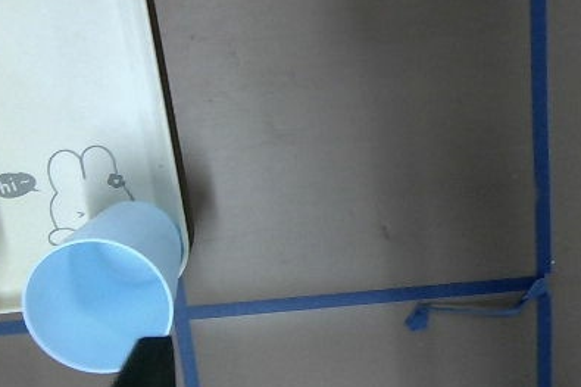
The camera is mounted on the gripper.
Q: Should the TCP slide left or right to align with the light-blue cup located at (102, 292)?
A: left
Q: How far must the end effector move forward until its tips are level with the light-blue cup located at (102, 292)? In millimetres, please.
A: 242mm
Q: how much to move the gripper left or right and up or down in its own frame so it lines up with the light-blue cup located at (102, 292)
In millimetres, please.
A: left by 155mm and down by 83mm
